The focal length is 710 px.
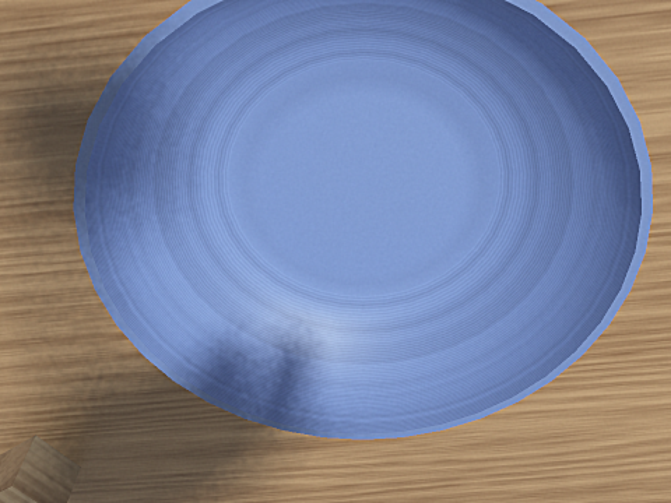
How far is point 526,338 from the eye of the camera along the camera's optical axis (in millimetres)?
237

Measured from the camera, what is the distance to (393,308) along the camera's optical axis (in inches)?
10.07

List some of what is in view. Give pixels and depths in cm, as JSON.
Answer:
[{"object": "bowl", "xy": [362, 207], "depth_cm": 23.5}, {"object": "block", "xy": [30, 475], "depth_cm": 29.9}]

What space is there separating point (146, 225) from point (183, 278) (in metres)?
0.024

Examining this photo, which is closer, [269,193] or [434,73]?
[434,73]

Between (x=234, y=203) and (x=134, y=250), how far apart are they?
0.116 ft

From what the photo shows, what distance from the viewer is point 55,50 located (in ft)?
0.696

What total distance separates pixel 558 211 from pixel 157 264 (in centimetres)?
12.8

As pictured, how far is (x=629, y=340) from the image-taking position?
0.271m

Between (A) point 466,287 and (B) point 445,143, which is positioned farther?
(A) point 466,287

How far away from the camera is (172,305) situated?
0.235 meters

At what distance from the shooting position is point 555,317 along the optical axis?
230mm

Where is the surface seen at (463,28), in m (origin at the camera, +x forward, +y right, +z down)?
(0.187, 0.034, -0.059)

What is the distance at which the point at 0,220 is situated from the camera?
247mm

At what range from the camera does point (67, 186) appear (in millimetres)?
239

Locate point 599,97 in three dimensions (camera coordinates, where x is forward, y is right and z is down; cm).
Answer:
(18.0, 6.8, -4.0)

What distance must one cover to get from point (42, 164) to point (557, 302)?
173 millimetres
